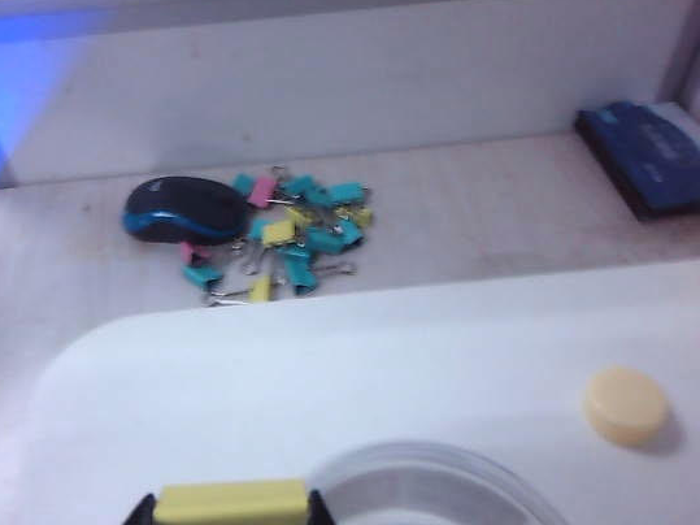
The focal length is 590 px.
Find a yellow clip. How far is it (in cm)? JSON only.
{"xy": [279, 233], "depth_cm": 43.5}
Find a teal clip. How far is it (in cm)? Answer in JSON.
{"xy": [201, 276], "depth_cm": 42.5}
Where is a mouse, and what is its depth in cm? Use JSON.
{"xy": [173, 209], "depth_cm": 44.2}
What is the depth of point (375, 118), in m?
0.51
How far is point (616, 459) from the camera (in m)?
0.25
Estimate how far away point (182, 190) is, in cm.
45.3
